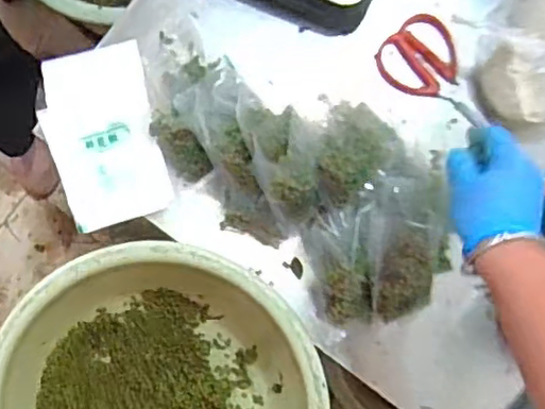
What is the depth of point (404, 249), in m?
0.657
